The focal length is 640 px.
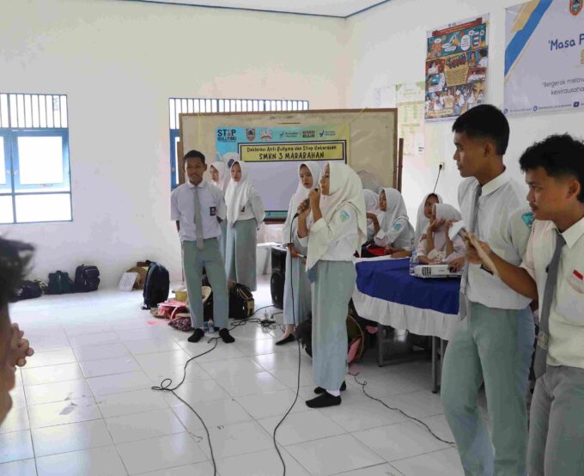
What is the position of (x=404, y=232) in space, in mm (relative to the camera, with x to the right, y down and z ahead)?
(991, -49, 5617)

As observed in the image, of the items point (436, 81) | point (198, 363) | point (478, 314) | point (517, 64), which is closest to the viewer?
point (478, 314)

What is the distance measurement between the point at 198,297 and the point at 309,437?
2392mm

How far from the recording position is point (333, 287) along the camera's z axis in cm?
391

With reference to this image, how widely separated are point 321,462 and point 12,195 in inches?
234

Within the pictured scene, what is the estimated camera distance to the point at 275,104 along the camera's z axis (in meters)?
9.02

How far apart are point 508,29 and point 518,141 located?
1064 millimetres

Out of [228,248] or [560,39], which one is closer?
[560,39]

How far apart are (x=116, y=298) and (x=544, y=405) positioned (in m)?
6.17

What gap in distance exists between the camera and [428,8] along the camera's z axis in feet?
23.9

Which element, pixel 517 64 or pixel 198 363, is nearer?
pixel 198 363

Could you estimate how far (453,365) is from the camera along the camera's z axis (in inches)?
97.0

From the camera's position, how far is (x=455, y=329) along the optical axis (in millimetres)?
2494

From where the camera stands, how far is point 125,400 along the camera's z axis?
4.09 meters

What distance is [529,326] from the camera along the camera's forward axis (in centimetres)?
235

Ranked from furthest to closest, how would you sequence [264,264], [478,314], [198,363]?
[264,264] > [198,363] > [478,314]

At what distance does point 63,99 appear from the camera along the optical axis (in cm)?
780

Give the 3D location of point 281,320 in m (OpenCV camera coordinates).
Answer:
(-0.11, 0.82, 6.26)

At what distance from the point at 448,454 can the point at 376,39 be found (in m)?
6.38

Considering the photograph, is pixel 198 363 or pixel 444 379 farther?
pixel 198 363

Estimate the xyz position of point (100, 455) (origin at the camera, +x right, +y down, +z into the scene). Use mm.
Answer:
(-1000, 1134, 3309)

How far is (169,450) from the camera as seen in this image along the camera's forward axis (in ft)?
11.0

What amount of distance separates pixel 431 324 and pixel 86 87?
18.8 feet
